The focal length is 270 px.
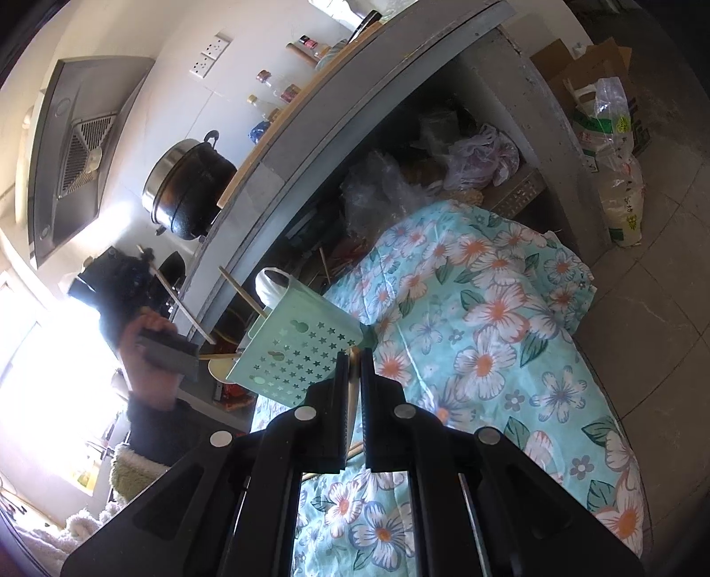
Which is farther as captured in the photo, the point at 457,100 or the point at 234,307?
the point at 234,307

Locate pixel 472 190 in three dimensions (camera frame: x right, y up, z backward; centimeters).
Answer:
(27.4, 23.4, -54.5)

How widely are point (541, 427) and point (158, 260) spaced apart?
4.953ft

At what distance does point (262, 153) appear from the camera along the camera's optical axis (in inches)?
14.63

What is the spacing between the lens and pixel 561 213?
1.571 feet

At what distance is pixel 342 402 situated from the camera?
8.4 centimetres

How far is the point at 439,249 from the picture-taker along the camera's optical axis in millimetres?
359

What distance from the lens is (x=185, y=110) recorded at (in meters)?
0.72

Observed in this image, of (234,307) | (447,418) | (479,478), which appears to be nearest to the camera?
(479,478)

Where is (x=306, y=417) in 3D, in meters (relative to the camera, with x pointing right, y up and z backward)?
(-0.013, -0.036, -0.073)

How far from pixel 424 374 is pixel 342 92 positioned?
15.27 inches

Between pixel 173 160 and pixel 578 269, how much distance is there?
933 millimetres

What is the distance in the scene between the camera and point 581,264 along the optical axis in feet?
1.17

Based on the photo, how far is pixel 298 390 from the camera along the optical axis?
15.07 inches

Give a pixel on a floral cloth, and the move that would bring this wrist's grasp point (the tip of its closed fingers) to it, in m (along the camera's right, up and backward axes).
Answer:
(496, 311), offset (0.139, 0.019, -0.109)

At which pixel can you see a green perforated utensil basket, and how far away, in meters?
[297,350], 0.348 meters

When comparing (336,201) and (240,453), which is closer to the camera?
(240,453)

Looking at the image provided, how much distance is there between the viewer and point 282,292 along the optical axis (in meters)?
0.33

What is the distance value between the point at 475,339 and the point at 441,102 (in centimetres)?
57.1
